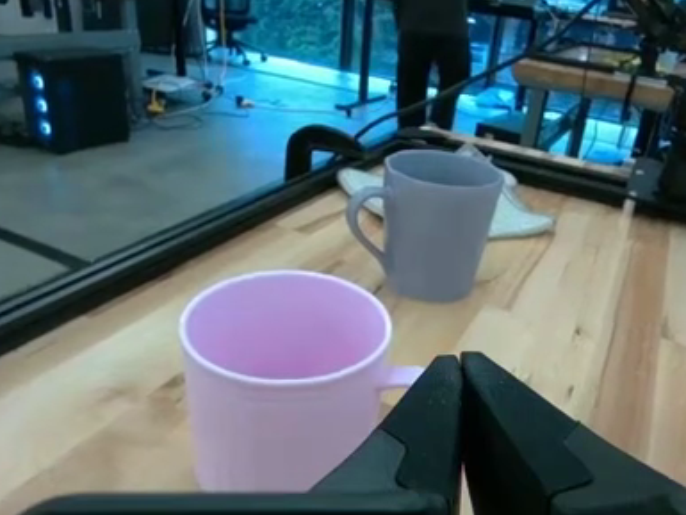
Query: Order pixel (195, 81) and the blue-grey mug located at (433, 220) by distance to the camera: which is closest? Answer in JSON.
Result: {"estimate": "blue-grey mug located at (433, 220)"}
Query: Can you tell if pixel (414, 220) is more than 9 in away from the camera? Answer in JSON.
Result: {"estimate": true}
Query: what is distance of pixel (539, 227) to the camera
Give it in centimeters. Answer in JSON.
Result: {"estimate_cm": 58}
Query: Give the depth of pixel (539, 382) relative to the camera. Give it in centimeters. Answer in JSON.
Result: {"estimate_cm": 36}
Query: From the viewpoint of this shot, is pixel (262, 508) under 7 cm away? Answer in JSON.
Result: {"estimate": true}
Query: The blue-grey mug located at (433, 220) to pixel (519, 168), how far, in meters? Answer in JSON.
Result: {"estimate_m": 0.38}
